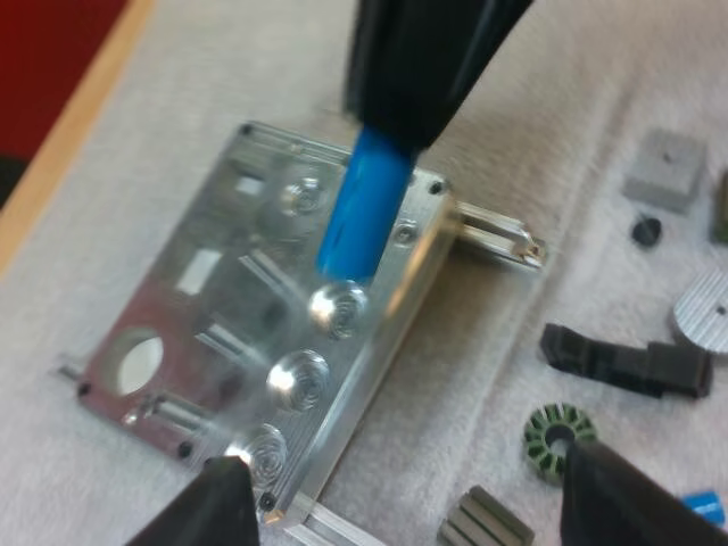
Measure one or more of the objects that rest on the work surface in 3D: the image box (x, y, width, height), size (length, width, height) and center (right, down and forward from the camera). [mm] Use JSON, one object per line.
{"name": "black plastic part", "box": [540, 324, 173, 74], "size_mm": [90, 25, 34], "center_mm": [149, 53, 397]}
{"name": "gray square block", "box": [622, 129, 84, 84], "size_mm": [43, 41, 26], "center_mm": [193, -62, 441]}

